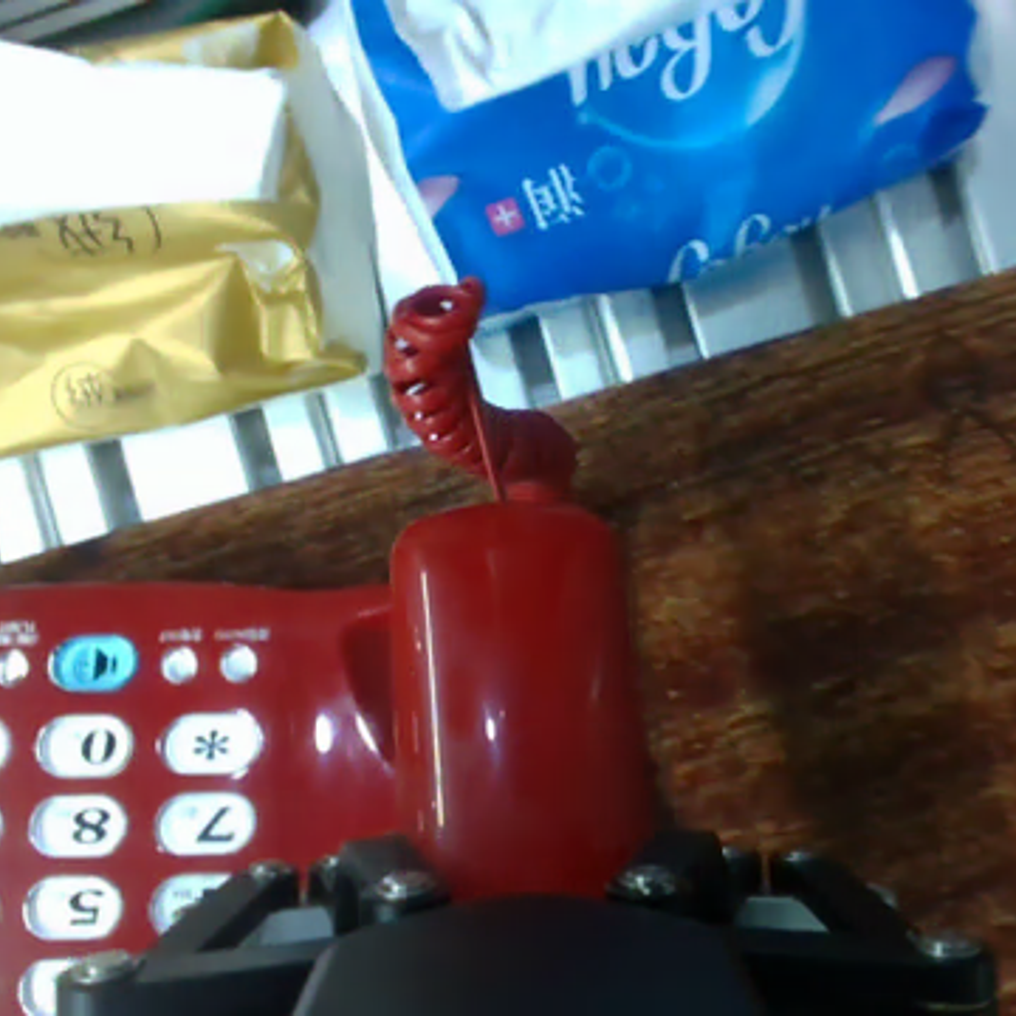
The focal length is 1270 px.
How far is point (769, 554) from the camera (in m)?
0.34
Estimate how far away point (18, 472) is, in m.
0.35
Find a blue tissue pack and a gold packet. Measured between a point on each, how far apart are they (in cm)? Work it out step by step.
Blue tissue pack: at (684, 114), depth ≈ 30.0 cm
Gold packet: at (63, 269), depth ≈ 30.7 cm
Offset in the image plane ≈ 15.3 cm
Depth offset = 30.7 − 30.0 = 0.7 cm
Straight-line distance = √(offset in the image plane² + depth offset²) = √(15.3² + 0.7²) = 15.3 cm
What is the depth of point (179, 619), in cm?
32.2
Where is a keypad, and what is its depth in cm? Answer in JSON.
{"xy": [63, 819], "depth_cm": 30.9}
